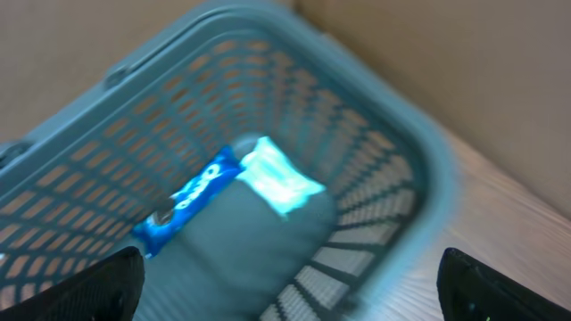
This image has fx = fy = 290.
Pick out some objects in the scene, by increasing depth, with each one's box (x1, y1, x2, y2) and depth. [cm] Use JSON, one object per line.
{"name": "gray plastic basket", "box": [0, 1, 457, 320], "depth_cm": 31.2}
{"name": "blue snack packet", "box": [131, 146, 244, 258], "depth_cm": 45.0}
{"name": "white and teal packet", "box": [236, 136, 325, 219], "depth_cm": 47.8}

